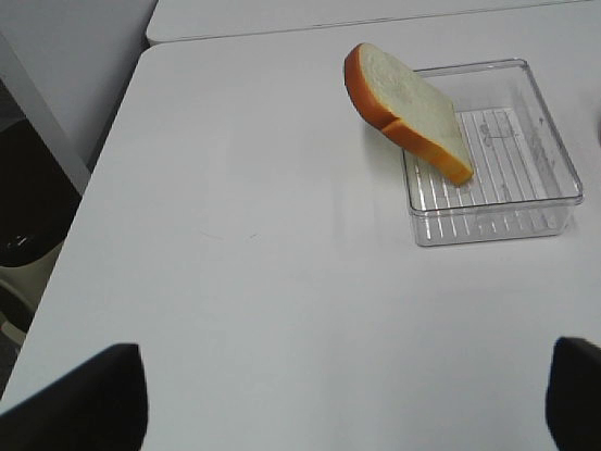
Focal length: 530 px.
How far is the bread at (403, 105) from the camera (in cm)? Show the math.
Real span ≈ 13.9 cm
Opposite edges: (345, 62), (470, 156)
Span in the image = √((470 − 345)² + (156 − 62)²) = 156 px
Depth = focal length × real span / span in the image = 530 × 13.9 / 156 = 47.2 cm
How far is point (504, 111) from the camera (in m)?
0.550
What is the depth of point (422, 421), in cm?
35.2
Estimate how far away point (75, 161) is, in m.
0.579
